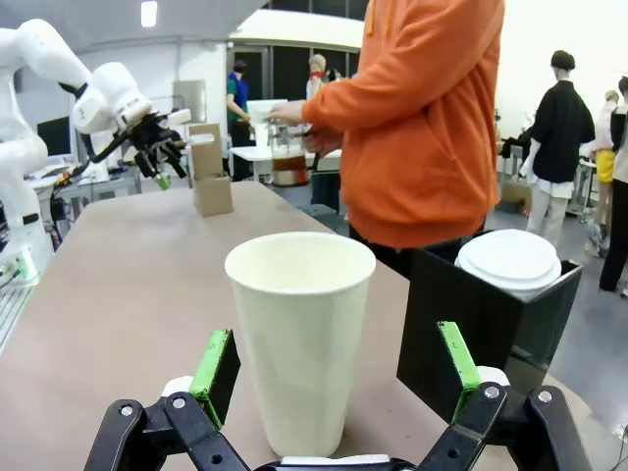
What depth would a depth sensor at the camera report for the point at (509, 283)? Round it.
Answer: About 9 inches.
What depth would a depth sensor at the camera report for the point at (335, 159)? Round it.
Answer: About 83 inches.
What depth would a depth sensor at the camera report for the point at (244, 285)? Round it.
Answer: About 7 inches.
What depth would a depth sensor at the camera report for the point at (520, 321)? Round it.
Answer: About 8 inches.
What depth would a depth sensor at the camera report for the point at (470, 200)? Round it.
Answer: About 24 inches.
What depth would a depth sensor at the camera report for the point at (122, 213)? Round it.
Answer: About 36 inches.
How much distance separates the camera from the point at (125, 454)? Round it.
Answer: 3 inches from the camera.
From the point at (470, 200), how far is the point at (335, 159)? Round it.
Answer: Around 62 inches.
